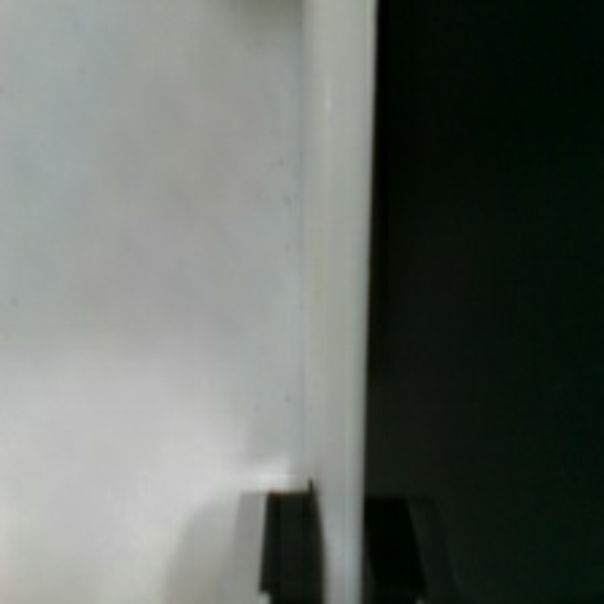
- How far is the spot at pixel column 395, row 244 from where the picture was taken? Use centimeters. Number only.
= 10.5
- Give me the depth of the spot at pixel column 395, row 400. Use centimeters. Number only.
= 11.1
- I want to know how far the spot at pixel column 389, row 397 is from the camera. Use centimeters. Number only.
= 11.1
